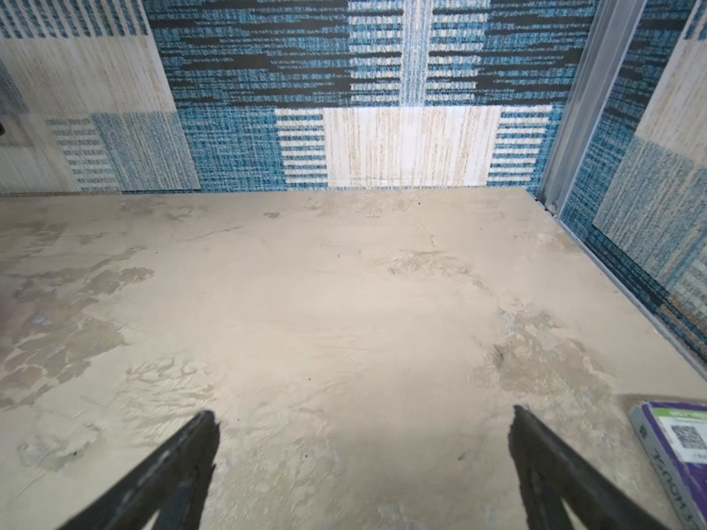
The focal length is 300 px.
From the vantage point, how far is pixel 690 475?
14.9 centimetres

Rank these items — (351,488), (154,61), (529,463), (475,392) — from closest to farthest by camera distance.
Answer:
(529,463) → (351,488) → (475,392) → (154,61)

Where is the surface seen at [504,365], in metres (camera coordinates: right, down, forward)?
(0.115, 0.071, 0.222)

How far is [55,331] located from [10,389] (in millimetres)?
52

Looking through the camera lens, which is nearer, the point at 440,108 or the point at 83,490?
the point at 83,490

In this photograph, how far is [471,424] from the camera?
191 mm

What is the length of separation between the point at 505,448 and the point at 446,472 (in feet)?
0.135

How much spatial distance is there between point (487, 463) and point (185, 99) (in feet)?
1.708

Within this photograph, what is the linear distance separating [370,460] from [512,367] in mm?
123

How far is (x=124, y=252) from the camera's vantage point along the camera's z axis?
35.2cm

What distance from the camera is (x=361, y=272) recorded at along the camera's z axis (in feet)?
1.009

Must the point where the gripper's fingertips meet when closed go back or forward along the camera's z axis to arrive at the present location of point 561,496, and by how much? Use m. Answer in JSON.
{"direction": "back", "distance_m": 0.025}

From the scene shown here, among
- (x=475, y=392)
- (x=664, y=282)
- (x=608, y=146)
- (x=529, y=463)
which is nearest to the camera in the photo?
(x=529, y=463)

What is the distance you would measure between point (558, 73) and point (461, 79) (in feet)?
0.417

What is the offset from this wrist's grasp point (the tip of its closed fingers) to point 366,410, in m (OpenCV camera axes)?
(0.006, 0.042, 0.106)

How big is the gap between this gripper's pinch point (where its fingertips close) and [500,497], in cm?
12.4

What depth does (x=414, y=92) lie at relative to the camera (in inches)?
16.04

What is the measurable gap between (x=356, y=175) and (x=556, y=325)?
0.335 meters

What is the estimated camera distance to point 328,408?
7.99 inches

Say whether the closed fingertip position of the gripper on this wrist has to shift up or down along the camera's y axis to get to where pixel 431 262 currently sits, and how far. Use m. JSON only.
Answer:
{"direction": "up", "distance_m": 0.052}

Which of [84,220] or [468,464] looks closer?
[468,464]

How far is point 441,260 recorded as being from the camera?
318 millimetres

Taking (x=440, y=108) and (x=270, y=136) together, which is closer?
(x=440, y=108)

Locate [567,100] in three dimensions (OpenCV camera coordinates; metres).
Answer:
(0.294, -0.212, 0.396)

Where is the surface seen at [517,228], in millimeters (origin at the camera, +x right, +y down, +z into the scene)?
(204, -42, 363)

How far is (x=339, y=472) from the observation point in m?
0.175

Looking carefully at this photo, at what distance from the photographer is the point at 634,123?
1.076 feet
